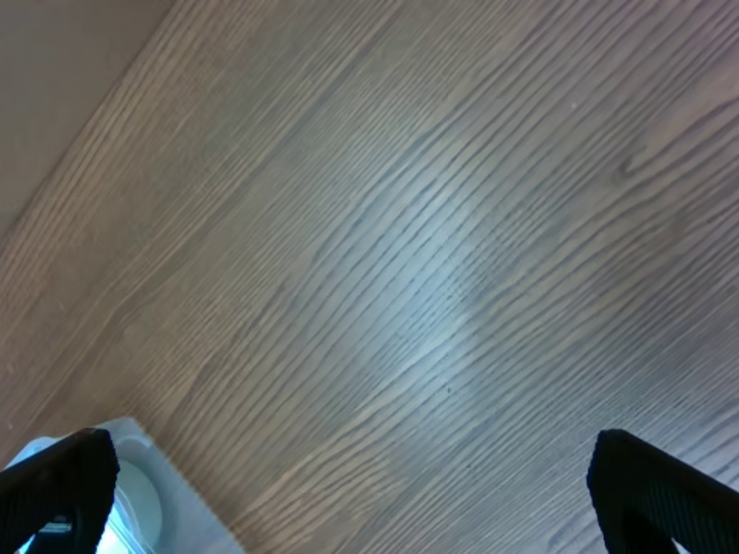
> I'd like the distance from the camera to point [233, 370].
43.9 cm
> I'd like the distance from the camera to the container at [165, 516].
46.4 cm
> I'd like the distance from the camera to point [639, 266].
35.5 cm
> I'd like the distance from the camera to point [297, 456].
42.7 cm
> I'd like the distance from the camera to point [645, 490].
8.0 cm
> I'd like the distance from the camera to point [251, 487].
44.0 cm
